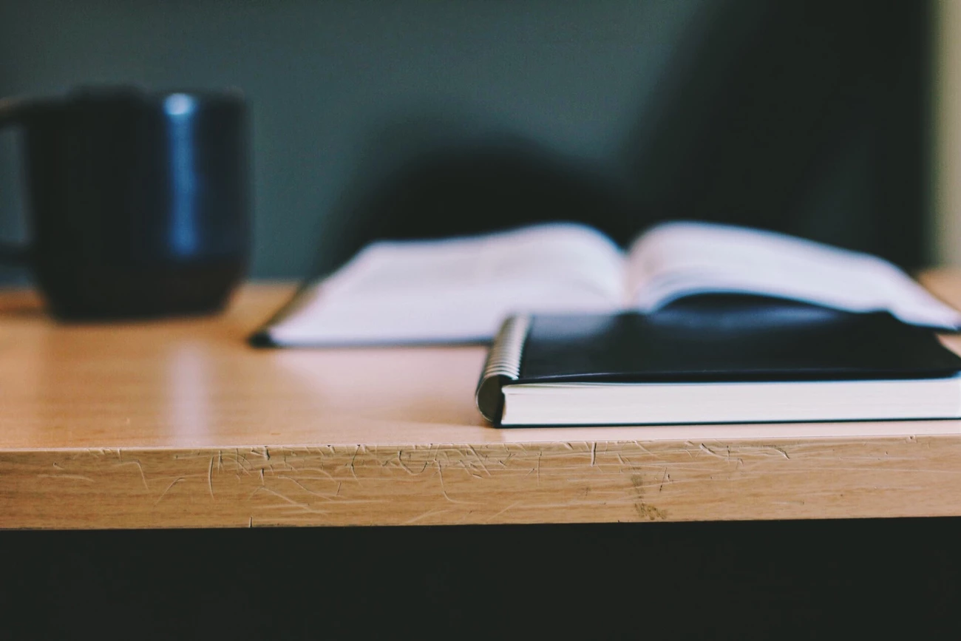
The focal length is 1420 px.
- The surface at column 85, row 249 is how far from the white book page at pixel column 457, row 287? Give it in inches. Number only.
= 6
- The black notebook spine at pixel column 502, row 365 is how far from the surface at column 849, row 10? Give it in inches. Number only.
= 16
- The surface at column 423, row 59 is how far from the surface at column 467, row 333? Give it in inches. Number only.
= 10
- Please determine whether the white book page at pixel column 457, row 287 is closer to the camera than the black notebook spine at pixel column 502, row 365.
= no
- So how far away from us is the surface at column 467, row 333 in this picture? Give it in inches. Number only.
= 22
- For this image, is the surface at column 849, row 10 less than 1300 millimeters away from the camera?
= yes
